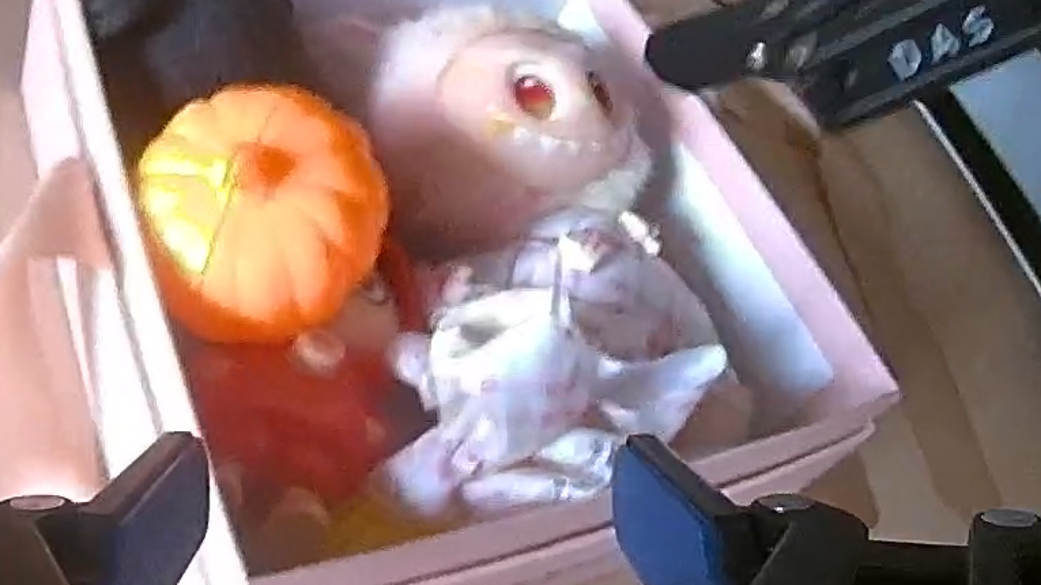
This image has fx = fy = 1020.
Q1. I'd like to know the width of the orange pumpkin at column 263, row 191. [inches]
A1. 2.0 in

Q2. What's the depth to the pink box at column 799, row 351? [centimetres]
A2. 28.1 cm

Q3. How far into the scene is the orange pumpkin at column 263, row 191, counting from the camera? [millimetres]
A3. 207 mm

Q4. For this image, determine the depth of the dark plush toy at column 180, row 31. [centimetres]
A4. 25.2 cm

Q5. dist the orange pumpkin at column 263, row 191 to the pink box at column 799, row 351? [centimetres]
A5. 16.8 cm

